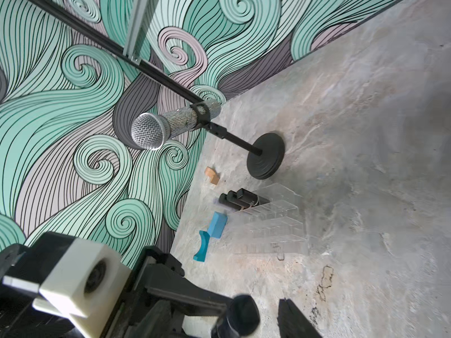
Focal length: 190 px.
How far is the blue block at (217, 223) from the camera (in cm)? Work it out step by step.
True span ≈ 6.5 cm
Endpoints: (212, 237), (221, 213)
Span in pixels = √((221 - 212)² + (237 - 213)²) = 26 px
Depth = focal length × true span / span in pixels = 190 × 6.5 / 26 = 47.5 cm
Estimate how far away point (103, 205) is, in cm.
63.1
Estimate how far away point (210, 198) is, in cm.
59.2
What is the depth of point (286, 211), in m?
0.355
